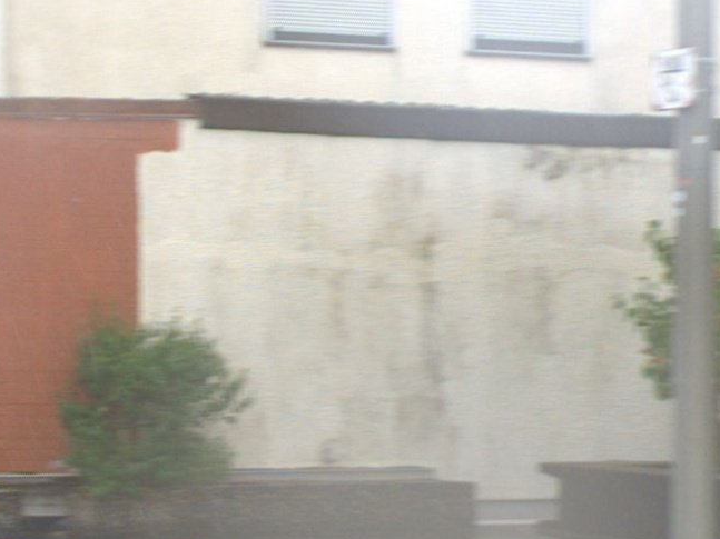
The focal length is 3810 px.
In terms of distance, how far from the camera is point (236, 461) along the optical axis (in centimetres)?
2716

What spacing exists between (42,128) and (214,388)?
221 cm

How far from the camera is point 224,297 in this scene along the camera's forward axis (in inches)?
1091

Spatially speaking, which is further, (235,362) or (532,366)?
(532,366)

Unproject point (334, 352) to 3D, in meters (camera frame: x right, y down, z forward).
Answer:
(-0.19, 0.61, 28.15)

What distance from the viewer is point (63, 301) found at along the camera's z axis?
27.2 metres

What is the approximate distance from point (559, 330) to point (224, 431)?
3268 millimetres

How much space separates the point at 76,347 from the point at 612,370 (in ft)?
14.6

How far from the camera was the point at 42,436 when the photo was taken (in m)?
27.1

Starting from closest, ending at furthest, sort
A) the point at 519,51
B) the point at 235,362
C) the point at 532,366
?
the point at 235,362 → the point at 532,366 → the point at 519,51

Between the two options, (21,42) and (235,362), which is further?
(21,42)

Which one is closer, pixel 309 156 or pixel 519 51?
pixel 309 156

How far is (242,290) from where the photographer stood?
91.0 ft

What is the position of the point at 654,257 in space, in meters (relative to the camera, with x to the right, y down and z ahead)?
(2.27, -0.10, 29.41)

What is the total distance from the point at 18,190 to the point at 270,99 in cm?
206

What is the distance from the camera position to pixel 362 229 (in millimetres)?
28224

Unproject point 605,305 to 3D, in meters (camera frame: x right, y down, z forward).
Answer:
(1.88, 0.27, 29.22)

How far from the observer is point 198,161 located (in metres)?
27.6

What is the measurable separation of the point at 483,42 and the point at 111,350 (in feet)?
20.5

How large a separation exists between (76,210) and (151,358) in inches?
48.1

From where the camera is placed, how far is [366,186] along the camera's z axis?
28.3m

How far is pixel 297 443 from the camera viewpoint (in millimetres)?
27964

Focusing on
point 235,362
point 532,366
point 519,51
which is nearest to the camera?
point 235,362
